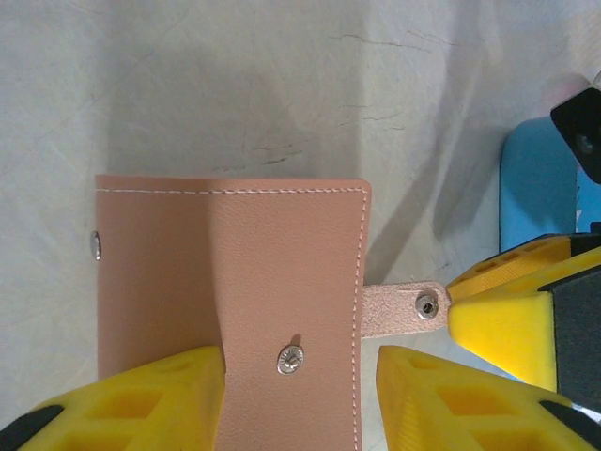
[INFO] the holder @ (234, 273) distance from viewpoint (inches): 3.4
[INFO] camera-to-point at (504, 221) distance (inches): 9.3
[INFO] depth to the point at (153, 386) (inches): 2.7
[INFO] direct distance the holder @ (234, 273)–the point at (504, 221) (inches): 8.3
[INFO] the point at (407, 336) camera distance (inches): 7.0
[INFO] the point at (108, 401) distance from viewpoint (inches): 2.6
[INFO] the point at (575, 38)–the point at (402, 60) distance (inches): 12.2
